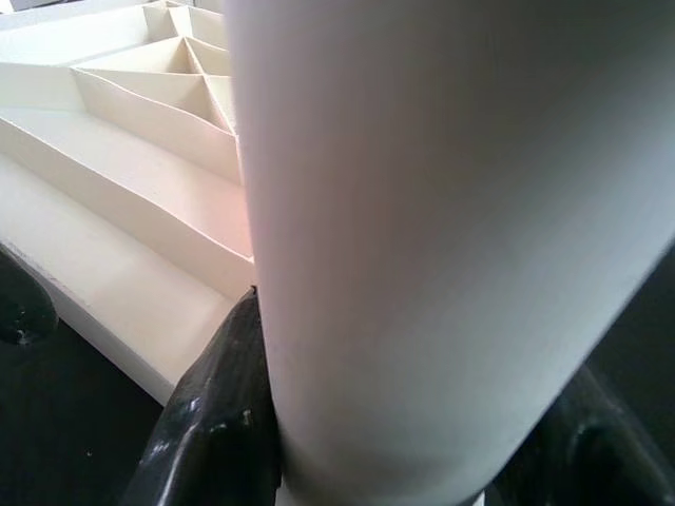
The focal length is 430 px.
Query: Is the gap between the camera and the spot at pixel 236,351 smaller than 0.05 meters? True or false?
Result: False.
Query: Looking at this photo, what's the depth of the spot at pixel 398,143 (m)? No need to be exact.
Result: 0.04 meters.
Query: What is the depth value of the spot at pixel 464,75 (m)? No need to be exact.
Result: 0.04 meters.
